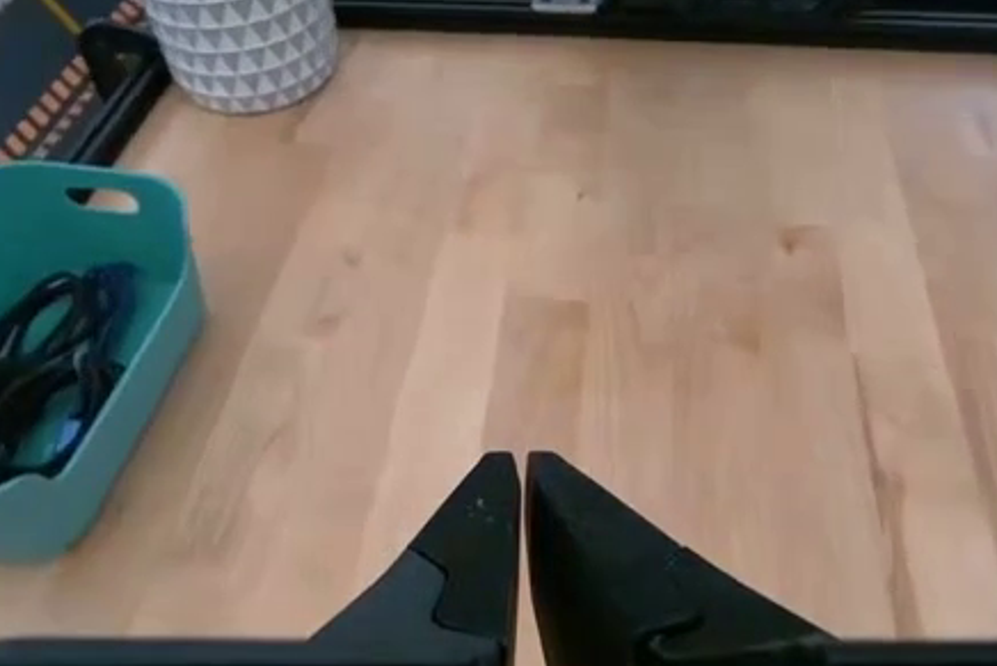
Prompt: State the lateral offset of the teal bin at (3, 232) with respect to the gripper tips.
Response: 10.4 in left.

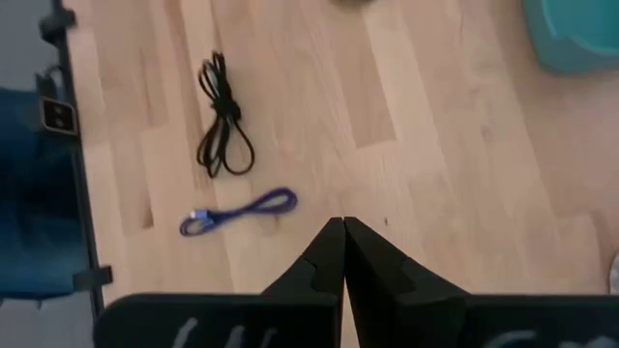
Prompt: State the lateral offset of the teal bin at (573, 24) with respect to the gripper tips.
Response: 11.1 in right.

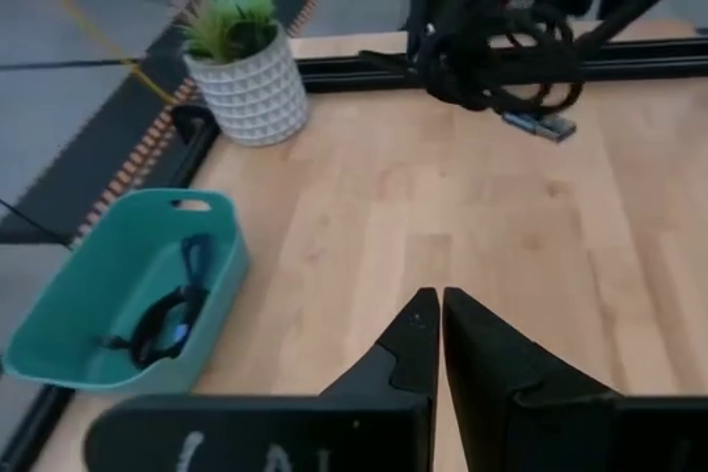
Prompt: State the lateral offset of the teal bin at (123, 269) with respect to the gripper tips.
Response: 11.9 in left.

